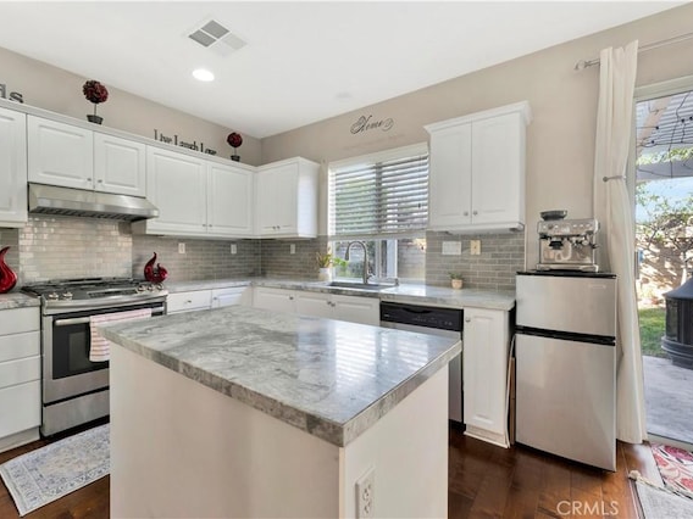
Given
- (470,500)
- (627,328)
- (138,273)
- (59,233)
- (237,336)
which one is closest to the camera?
(237,336)

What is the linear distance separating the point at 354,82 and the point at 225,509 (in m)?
3.11

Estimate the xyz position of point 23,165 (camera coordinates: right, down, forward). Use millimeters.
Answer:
(-2264, -663, 2314)

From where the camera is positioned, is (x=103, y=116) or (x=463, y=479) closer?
(x=463, y=479)

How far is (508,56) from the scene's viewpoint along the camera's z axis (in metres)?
2.66

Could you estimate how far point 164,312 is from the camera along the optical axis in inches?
112

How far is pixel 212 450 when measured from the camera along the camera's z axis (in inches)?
37.3

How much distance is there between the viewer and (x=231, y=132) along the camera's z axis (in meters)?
4.09

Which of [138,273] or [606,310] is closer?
[606,310]

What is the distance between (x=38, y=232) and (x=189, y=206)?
46.3 inches

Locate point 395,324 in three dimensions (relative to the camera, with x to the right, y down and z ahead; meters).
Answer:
(0.37, 0.49, 2.54)

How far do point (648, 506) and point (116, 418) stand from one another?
2.49m

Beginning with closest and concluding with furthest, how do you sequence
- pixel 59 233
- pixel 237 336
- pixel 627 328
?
pixel 237 336 → pixel 627 328 → pixel 59 233

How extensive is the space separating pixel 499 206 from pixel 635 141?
93 centimetres

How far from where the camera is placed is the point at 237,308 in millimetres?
1782

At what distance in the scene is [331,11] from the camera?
83.2 inches

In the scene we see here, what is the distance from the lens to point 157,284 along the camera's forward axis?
2995 millimetres

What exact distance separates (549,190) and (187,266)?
138 inches

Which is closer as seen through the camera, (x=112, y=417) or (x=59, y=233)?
(x=112, y=417)

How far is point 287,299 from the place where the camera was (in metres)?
3.25

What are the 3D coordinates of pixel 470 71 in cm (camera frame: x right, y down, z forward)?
(104, -159, 286)

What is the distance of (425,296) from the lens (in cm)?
241

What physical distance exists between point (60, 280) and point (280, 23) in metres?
2.62
